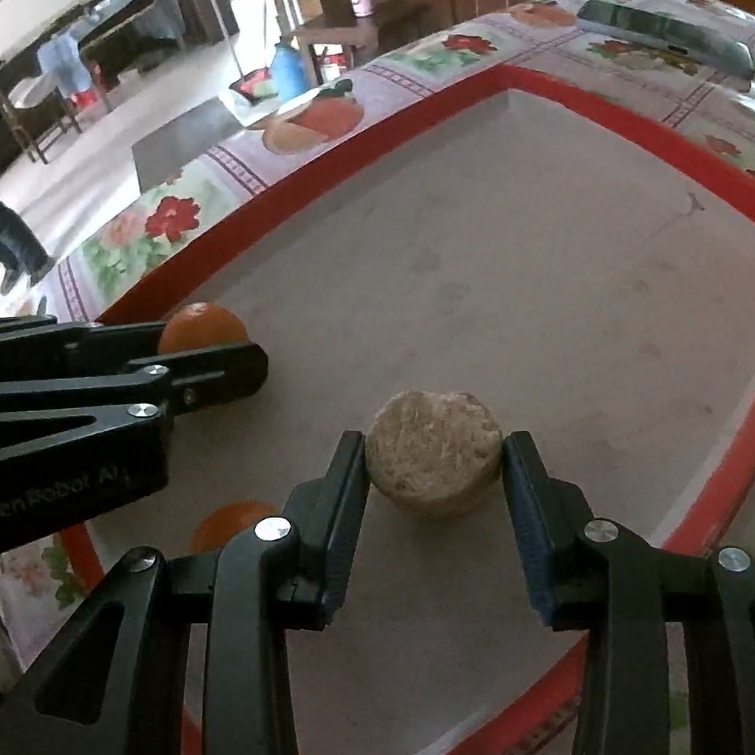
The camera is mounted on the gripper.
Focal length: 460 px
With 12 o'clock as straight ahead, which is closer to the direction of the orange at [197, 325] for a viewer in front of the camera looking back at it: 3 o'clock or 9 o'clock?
3 o'clock
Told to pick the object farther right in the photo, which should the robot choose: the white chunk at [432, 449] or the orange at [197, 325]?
the white chunk
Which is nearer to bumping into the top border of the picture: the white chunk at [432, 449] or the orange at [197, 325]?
the orange
